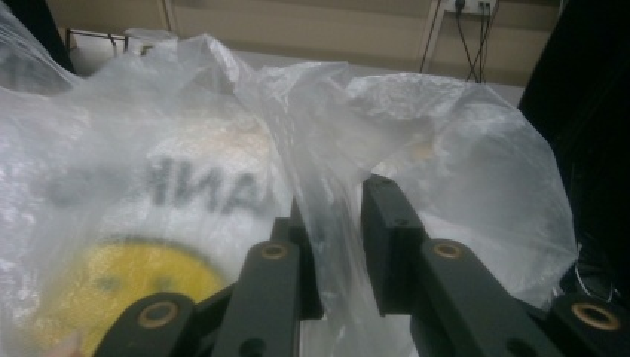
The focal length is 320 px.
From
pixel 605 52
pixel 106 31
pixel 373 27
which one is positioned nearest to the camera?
pixel 605 52

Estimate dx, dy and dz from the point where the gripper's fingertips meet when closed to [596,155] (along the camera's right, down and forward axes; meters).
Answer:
(0.868, -0.084, 0.880)

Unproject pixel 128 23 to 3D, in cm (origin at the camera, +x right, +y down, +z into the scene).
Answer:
(-91.2, -77.1, 157.3)

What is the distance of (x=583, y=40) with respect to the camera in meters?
0.909

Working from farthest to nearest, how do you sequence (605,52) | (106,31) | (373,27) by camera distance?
(106,31) > (373,27) > (605,52)

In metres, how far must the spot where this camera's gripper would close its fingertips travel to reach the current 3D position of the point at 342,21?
1.480

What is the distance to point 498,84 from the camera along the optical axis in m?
1.413

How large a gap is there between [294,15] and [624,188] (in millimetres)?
1344

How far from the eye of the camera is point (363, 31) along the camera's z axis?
1426 millimetres

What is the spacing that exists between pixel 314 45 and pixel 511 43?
83.3cm

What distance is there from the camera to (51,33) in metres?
1.218

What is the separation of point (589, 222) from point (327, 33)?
48.69 inches

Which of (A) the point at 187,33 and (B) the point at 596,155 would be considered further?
(A) the point at 187,33

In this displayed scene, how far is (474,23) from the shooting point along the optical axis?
1283 mm

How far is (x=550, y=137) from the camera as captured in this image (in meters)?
1.103

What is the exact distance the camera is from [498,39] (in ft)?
4.276

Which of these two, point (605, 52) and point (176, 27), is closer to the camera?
point (605, 52)

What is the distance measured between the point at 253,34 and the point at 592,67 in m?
1.294

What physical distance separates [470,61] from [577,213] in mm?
720

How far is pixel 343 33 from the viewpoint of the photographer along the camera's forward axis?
4.736 ft

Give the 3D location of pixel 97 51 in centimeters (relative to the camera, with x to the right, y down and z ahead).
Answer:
(-148.1, -87.9, 218.7)

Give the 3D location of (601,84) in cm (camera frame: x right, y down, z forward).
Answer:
(81.7, -27.3, 91.2)

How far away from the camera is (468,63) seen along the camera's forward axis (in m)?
1.390

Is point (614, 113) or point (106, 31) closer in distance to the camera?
point (614, 113)

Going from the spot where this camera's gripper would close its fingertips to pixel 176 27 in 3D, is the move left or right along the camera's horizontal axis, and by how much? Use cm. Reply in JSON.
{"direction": "left", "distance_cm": 67.8}

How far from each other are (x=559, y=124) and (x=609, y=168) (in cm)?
19.5
